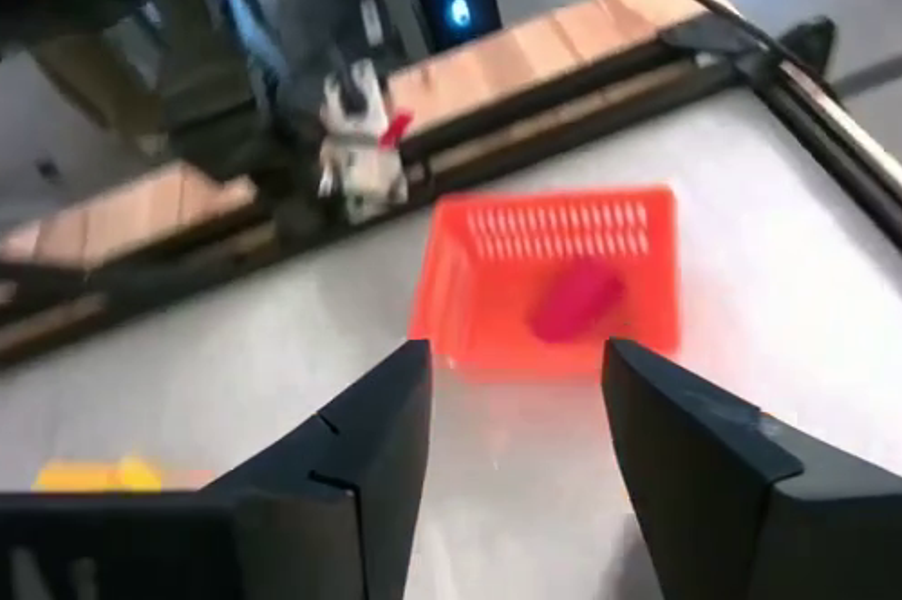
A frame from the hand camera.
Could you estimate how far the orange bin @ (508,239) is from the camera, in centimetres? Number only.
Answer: 39.9
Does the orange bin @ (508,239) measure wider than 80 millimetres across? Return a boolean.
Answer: True
